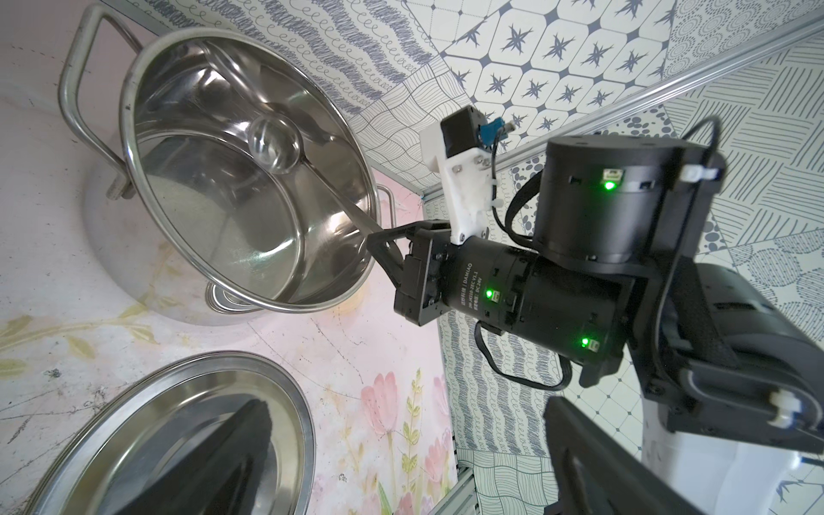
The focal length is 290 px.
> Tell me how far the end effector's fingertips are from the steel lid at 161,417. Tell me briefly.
About 32.7 centimetres.
